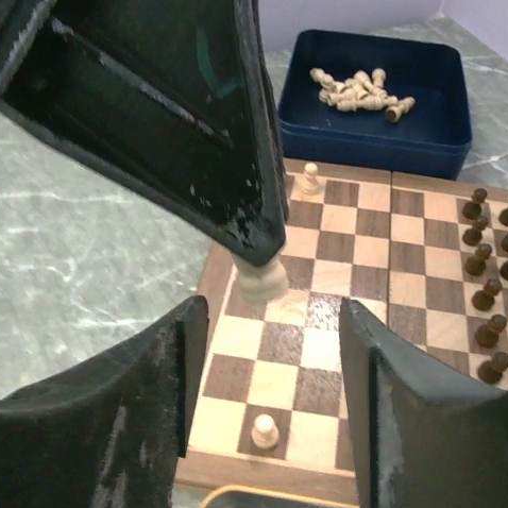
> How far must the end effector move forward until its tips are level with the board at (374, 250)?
About 16.2 cm
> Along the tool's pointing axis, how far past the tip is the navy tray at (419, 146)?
About 25.7 cm
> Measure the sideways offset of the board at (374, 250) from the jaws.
Right 7.3 cm
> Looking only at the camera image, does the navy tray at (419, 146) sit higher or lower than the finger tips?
Higher
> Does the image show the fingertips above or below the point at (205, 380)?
Above
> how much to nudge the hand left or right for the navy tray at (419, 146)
Right 11.9 cm
